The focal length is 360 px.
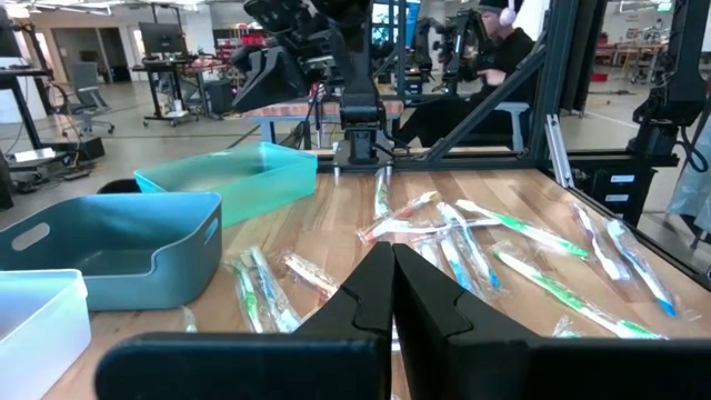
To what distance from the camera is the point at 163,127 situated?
17.316 ft

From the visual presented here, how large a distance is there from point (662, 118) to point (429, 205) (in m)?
0.521

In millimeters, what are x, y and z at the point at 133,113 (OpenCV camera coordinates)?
(-3201, -1276, 5102)

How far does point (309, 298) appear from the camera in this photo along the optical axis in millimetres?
383

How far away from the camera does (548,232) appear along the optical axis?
487 mm

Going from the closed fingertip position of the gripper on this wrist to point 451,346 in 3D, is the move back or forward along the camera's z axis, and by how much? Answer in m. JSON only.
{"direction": "back", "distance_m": 0.052}

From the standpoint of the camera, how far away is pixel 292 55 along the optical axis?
389mm

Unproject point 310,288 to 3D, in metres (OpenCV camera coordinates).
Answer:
(-0.052, 0.094, 0.399)

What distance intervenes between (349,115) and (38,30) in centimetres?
538.8

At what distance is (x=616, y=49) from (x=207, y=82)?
4992 millimetres

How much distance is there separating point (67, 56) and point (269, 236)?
553.1 cm

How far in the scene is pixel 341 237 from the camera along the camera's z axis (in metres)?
0.506

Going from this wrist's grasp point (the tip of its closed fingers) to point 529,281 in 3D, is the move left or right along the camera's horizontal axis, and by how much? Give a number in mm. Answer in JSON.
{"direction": "right", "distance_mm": 179}

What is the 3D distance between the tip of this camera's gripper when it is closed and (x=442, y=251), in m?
0.360

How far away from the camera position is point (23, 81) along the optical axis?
13.161 ft

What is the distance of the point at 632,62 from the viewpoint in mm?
3973

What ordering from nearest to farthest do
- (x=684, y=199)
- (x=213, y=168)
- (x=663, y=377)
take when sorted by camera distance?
(x=663, y=377) < (x=213, y=168) < (x=684, y=199)

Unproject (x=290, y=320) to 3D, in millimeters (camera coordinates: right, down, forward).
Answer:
(-62, 109, 333)

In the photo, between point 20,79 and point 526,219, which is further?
point 20,79

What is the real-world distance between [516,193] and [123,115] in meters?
5.835

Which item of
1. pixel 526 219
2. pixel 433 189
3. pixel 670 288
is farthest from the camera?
pixel 433 189

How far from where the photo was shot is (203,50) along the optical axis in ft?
15.352

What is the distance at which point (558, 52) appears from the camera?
2.179 ft

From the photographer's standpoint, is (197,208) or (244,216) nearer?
(197,208)

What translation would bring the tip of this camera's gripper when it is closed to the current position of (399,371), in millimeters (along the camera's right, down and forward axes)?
(24, 118, 182)

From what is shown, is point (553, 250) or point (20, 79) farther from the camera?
point (20, 79)

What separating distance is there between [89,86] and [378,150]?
506.4 centimetres
